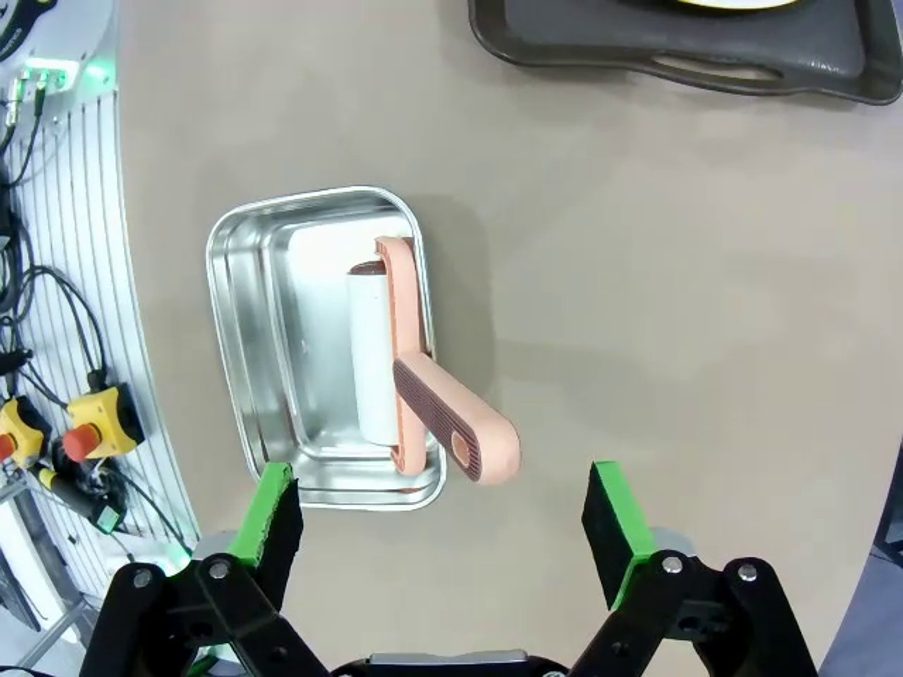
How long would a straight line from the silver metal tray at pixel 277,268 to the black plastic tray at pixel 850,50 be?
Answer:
They're about 41.8 centimeters apart.
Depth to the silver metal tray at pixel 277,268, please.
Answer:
I'd estimate 31.8 centimeters.
